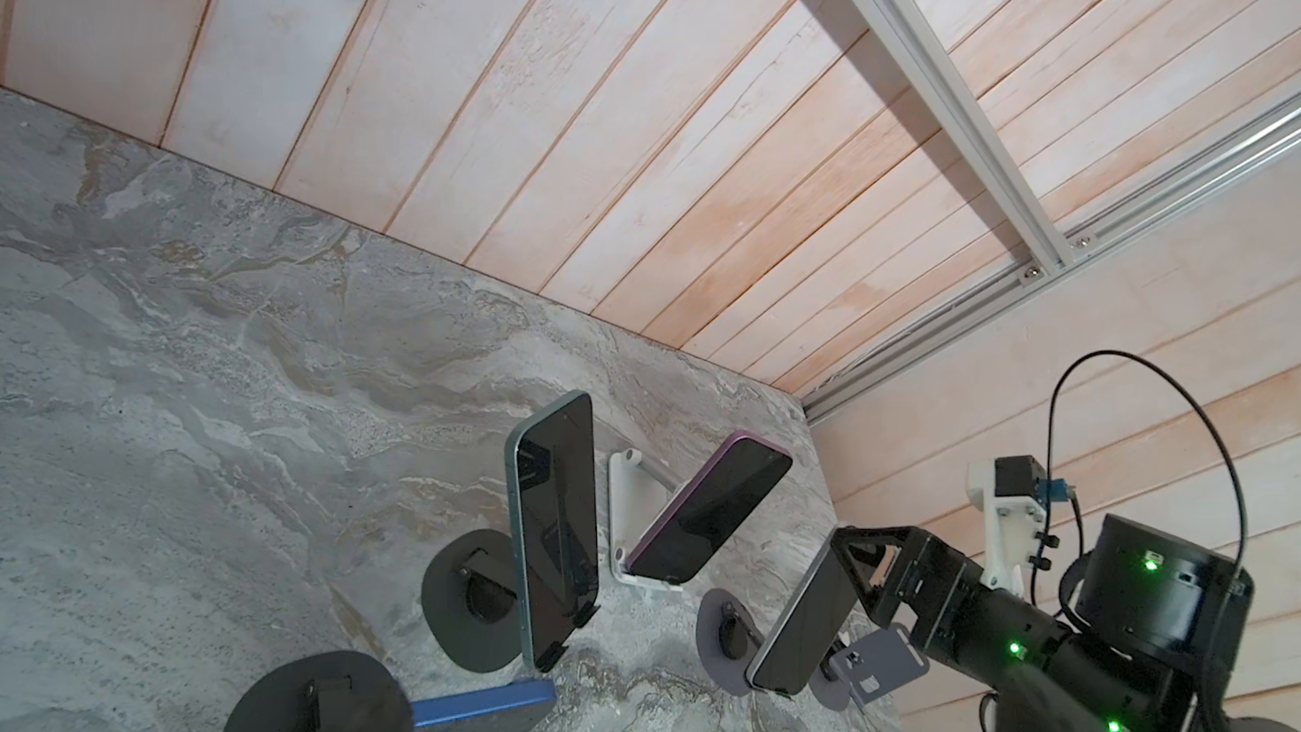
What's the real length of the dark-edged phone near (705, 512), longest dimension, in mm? About 148 mm
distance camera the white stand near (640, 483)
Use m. About 0.542 m
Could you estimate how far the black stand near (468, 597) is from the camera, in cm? About 38.8 cm
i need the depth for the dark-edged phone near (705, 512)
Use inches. About 18.5 in
